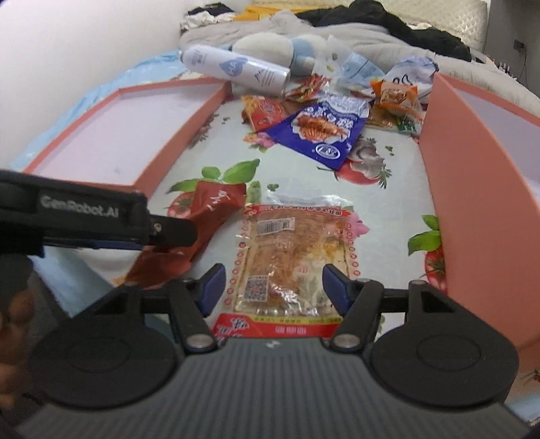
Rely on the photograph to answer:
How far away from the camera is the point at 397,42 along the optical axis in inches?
22.03

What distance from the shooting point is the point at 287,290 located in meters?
0.183

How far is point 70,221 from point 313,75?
445mm

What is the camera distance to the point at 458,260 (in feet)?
0.535

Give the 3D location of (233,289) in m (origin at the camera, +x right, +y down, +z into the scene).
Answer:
(-0.032, 0.062, 0.184)

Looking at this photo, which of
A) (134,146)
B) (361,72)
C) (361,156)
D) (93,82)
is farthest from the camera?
(93,82)

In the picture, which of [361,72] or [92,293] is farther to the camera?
[361,72]

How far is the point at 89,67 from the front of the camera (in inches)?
37.93

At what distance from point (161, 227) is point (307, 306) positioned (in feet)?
0.381

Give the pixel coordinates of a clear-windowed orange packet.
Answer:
(290, 260)

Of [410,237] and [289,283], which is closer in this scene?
[289,283]

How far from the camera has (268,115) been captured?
13.87 inches

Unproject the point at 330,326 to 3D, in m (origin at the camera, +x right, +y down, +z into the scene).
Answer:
(0.039, 0.083, 0.161)

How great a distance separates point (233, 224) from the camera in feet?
0.759

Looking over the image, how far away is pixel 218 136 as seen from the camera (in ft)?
1.141

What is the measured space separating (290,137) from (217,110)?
16.6 centimetres

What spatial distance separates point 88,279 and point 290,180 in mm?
239

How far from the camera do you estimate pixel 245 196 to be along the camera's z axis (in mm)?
240
